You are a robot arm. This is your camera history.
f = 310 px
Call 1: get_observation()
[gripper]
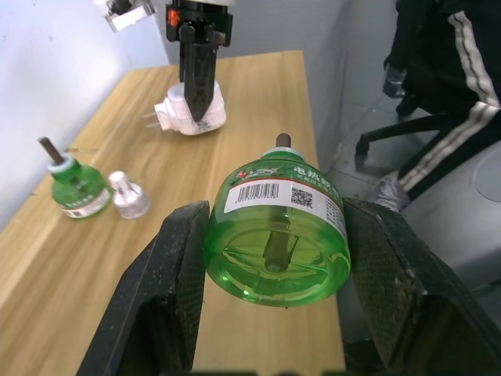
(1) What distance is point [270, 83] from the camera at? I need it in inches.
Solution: 16.2
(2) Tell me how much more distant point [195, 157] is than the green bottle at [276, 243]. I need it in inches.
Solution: 9.7
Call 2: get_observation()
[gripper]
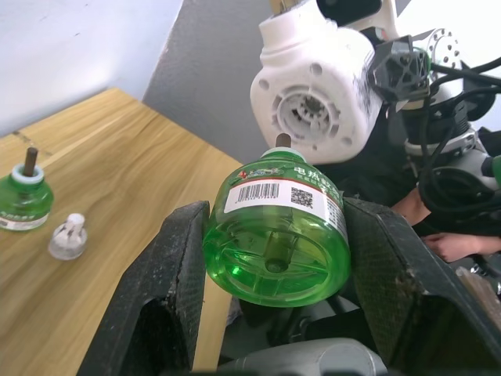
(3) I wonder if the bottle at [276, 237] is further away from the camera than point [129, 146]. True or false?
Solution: False
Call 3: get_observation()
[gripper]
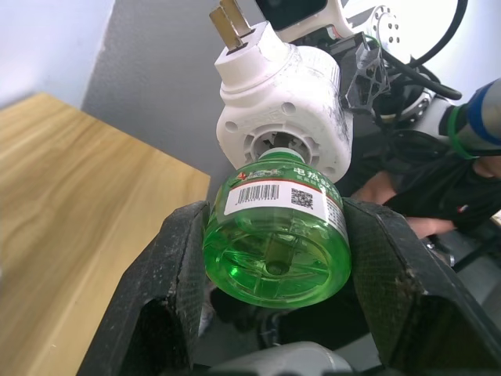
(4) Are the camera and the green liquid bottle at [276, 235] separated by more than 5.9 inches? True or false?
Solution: False
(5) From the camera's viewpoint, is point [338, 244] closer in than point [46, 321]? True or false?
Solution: True
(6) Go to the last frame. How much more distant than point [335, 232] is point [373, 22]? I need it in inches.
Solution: 6.4
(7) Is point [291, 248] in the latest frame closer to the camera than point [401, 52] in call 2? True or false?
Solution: True
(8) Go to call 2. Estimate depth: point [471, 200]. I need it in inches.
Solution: 11.0
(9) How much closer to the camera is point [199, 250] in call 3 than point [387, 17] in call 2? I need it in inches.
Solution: 4.5
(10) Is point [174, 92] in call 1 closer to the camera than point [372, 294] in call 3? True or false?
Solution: False
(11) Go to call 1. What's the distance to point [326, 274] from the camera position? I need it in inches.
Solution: 3.5
